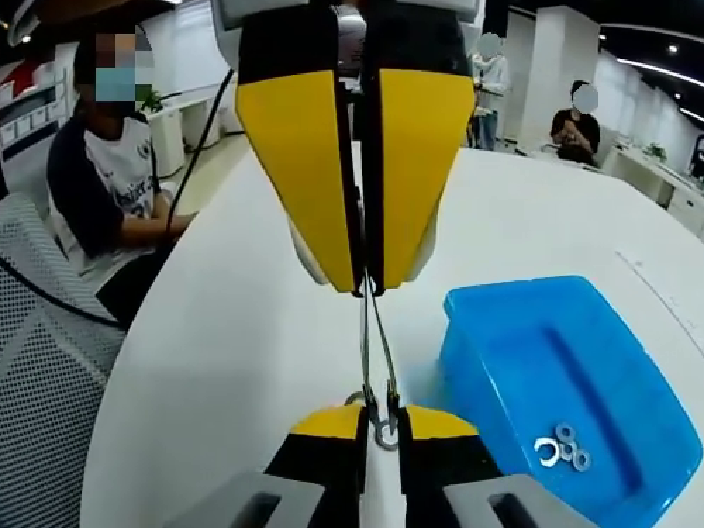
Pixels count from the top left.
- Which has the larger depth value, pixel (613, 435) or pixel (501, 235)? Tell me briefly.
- Pixel (501, 235), by depth.
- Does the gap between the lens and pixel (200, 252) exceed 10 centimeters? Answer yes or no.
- Yes
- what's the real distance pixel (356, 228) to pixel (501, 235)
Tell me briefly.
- approx 30.8 centimeters
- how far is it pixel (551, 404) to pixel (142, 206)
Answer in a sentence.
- It comes to 87.7 centimeters.
